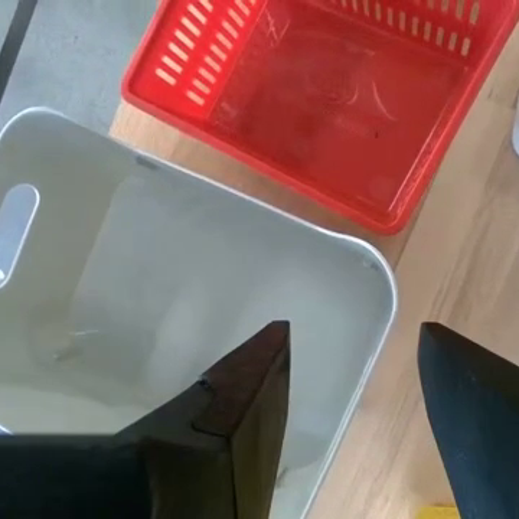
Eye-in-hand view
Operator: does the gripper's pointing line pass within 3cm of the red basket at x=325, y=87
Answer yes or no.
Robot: No.
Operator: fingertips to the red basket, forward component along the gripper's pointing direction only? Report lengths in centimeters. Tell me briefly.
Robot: The red basket is 19.2cm ahead.
